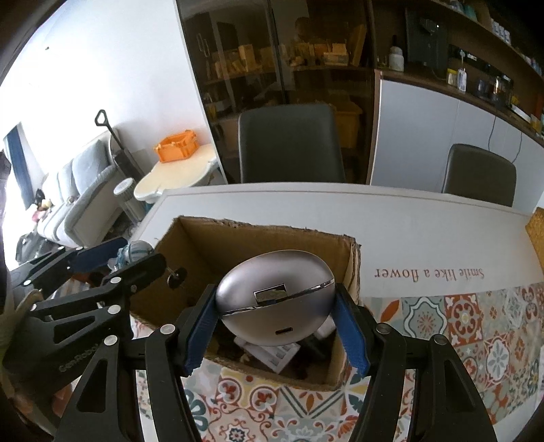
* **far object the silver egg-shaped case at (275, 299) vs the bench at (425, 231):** the bench
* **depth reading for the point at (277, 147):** 29.4 inches
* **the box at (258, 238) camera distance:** 9.6 inches
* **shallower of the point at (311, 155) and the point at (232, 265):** the point at (232, 265)
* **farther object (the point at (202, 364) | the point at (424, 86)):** the point at (424, 86)
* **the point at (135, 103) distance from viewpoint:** 46.6 inches
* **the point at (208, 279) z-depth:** 13.9 inches
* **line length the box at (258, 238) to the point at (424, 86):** 35.8 inches
